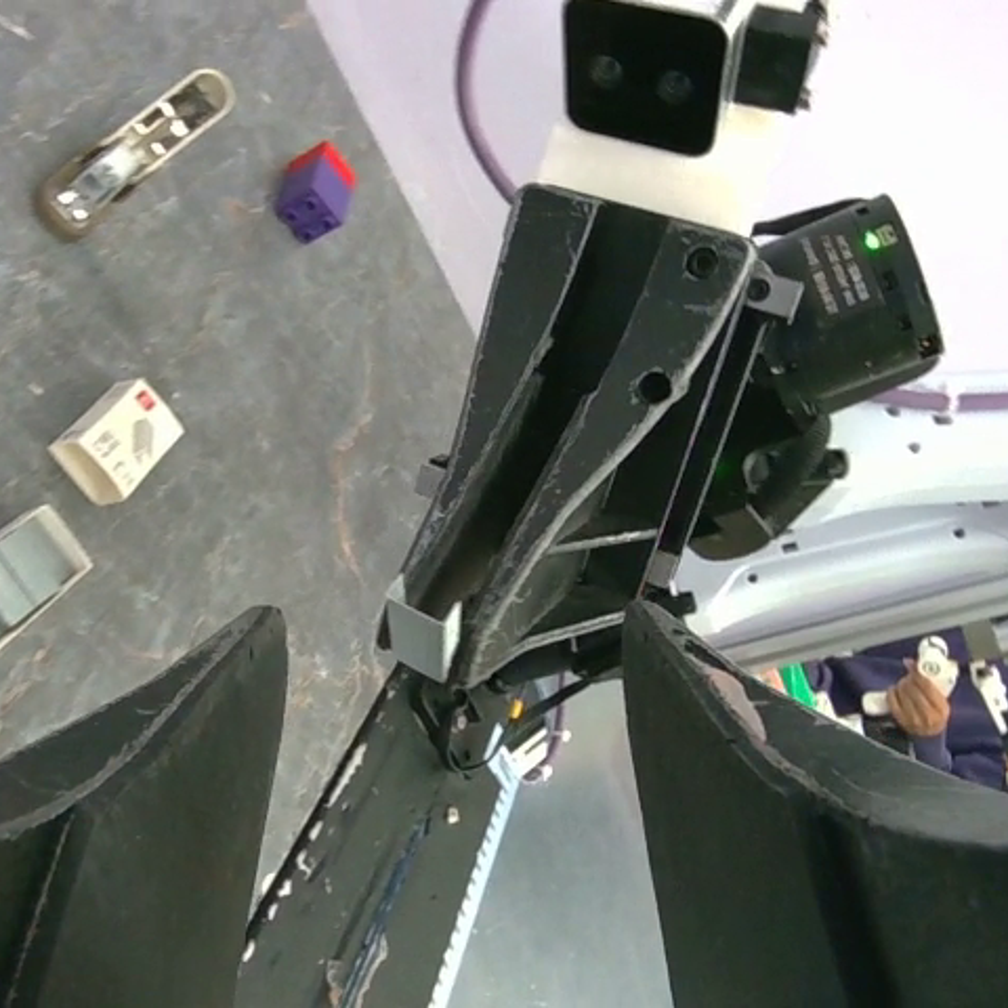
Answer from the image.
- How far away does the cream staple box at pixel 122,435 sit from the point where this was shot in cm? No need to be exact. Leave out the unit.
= 37
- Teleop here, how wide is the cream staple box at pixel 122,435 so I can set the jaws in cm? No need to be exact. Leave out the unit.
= 3
